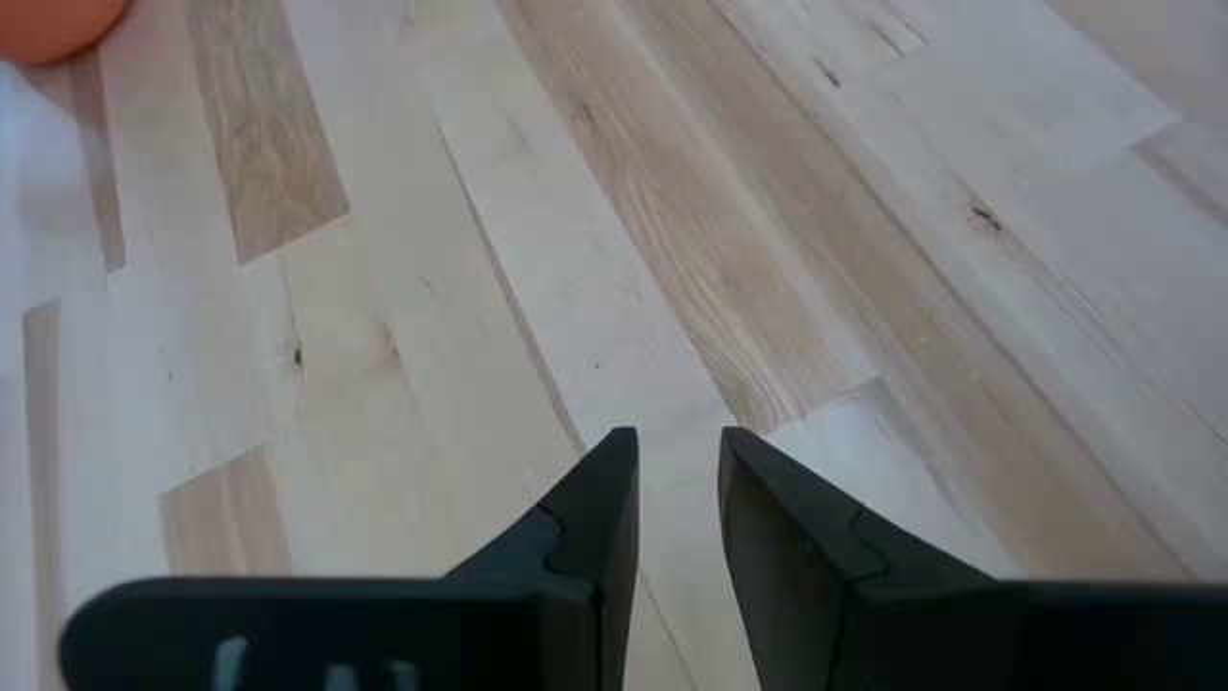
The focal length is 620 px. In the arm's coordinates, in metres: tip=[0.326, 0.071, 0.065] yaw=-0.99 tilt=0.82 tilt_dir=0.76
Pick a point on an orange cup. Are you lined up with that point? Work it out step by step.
Orange cup: pixel (48, 29)
Where the gripper would land if it went straight down: (711, 528)
Gap right in the picture ≈ -0.283 m
Gap up in the picture ≈ 0.222 m
Picture right, in the arm's axes = (cos(yaw), sin(yaw)) = (cos(-0.99), sin(-0.99)) = (0.549, -0.836)
Picture up, in the arm's axes = (-sin(yaw), cos(yaw)) = (0.836, 0.549)
Move = gap right × picture right + gap up × picture up = -0.283 × (0.549, -0.836) + 0.222 × (0.836, 0.549) = (0.030, 0.358) m
New position = tip + move = (0.326, 0.071) + (0.030, 0.358) = (0.356, 0.429) m
Distance to move = √(0.030² + 0.358²) = 0.359 m
Lined up (within 0.02 m)? 0.359 ≥ 0.02, so no
